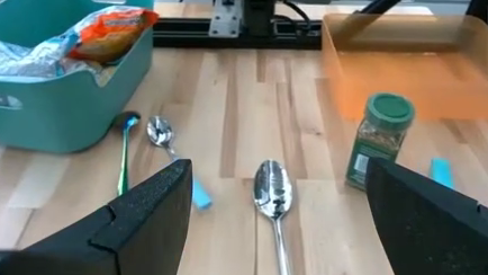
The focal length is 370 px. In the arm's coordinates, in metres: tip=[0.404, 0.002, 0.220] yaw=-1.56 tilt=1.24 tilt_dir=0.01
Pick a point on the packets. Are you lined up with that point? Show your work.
Packets: pixel (98, 29)
Where the gripper would land if it went straight down: below the picture
Offset right in the picture: about -0.193 m
Offset up in the picture: about 0.330 m
Picture right, in the arm's axes = (cos(yaw), sin(yaw)) = (cos(-1.56), sin(-1.56)) = (0.011, -1.000)
Picture up, in the arm's axes = (-sin(yaw), cos(yaw)) = (1.000, 0.011)
Move = offset right * picture right + offset up * picture up = -0.193 * (0.011, -1.000) + 0.330 * (1.000, 0.011) = (0.328, 0.197) m
New position = tip + move = (0.404, 0.002) + (0.328, 0.197) = (0.732, 0.199) m
Distance to move = sqrt(0.328^2 + 0.197^2) = 0.383 m
Lined up (within 0.02 m)? 0.383 >= 0.02, so no
